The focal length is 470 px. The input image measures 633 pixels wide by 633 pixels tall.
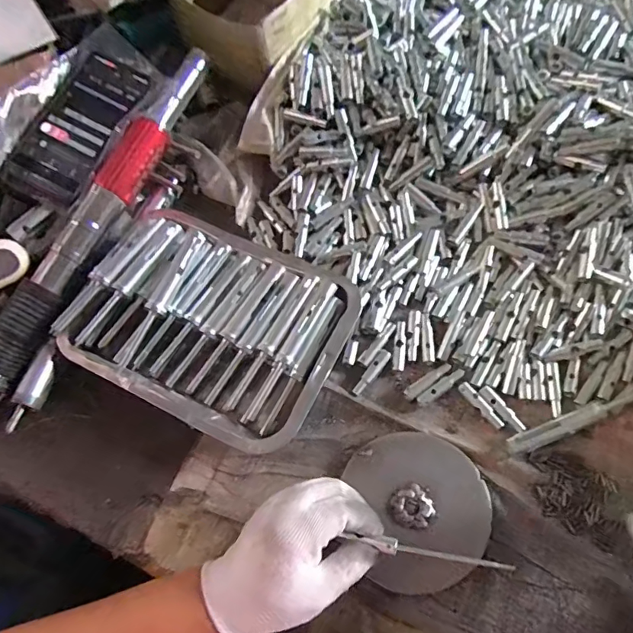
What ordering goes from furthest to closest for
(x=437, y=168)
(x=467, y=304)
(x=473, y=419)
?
(x=437, y=168), (x=467, y=304), (x=473, y=419)

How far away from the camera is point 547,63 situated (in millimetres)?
521

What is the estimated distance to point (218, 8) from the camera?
64.5 cm

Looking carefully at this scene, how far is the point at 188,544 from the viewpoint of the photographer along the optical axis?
1.259 feet

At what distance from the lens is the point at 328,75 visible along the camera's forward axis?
0.531 m

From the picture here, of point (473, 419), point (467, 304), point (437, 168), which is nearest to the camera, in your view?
point (473, 419)

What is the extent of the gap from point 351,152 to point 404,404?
0.903ft

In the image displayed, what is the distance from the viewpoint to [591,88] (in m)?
0.498

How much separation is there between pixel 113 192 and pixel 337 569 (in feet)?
1.359

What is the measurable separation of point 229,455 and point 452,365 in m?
0.222

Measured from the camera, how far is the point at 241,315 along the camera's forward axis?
447 mm

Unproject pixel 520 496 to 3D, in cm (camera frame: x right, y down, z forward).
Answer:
(17.5, 15.4, 37.6)

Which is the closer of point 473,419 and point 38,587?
point 473,419

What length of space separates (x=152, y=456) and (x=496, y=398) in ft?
1.033

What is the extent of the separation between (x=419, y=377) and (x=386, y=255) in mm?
127

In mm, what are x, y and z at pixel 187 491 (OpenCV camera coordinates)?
(-112, 156, 404)

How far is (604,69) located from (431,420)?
1.351ft

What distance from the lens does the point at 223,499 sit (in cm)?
39.7

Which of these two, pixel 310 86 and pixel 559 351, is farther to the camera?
pixel 310 86

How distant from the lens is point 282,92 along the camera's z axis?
1.797ft

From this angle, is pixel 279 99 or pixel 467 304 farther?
pixel 279 99

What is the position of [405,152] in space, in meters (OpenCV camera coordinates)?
(0.097, -0.171, 0.520)

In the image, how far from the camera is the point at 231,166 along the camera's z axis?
1.812 feet
